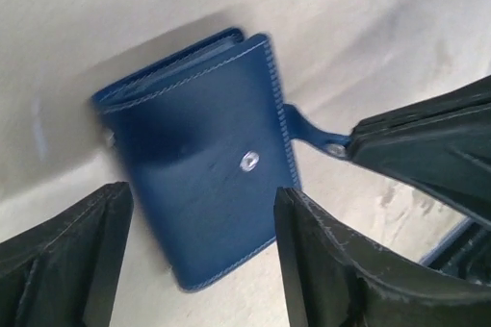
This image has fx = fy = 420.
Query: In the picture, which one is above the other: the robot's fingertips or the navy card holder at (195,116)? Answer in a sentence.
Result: In the picture, the navy card holder at (195,116) is above the robot's fingertips.
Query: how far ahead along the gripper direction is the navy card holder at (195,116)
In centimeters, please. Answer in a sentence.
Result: Counting only the direction the gripper points, the navy card holder at (195,116) is ahead of the jaw tips by 3 centimeters.
